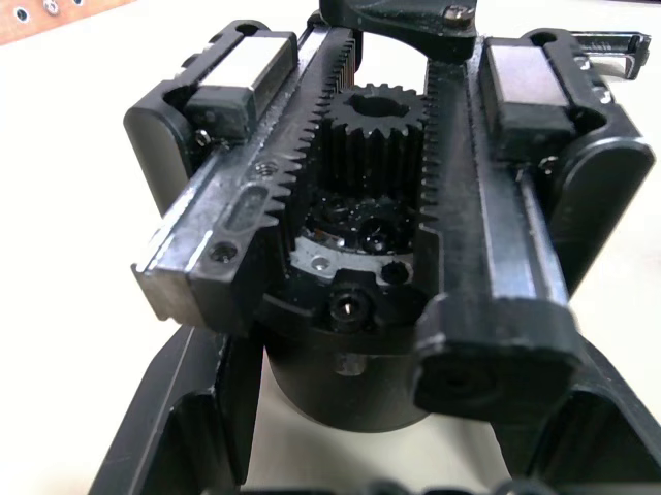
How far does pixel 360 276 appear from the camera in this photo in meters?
0.06

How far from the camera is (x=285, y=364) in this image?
71mm

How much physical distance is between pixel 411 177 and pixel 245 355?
0.04 m

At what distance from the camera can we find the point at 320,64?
70mm

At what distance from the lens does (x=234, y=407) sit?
2.58 inches

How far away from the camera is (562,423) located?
0.06 meters

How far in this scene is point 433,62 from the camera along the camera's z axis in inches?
2.65

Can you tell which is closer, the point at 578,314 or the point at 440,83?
the point at 440,83

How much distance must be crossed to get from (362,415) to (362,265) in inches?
1.23

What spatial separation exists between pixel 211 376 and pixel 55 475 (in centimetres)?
4.9

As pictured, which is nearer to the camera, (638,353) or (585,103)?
(585,103)

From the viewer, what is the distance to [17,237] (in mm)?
136

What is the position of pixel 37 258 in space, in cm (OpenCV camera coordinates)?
(-9.3, 0.5, 12.8)

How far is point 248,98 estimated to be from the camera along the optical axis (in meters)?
0.06

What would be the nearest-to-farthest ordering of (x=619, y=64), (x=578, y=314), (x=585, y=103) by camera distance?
(x=585, y=103) < (x=578, y=314) < (x=619, y=64)

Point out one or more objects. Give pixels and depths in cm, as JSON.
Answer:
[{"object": "cogwheel", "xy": [374, 125], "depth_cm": 6.2}]

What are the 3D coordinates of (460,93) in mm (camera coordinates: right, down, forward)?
(19, -22, 61)

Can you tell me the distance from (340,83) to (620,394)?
2.54 inches
